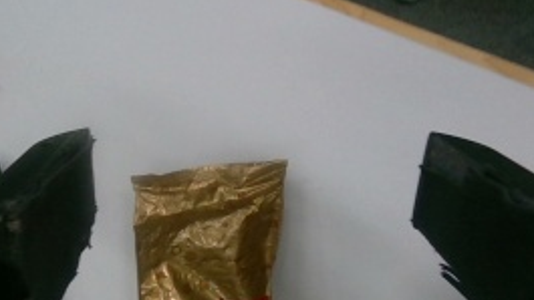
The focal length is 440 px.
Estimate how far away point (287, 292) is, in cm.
24.7
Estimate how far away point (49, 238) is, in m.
0.072
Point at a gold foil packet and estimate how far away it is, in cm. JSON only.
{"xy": [206, 208], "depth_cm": 24.9}
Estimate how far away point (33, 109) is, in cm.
32.8
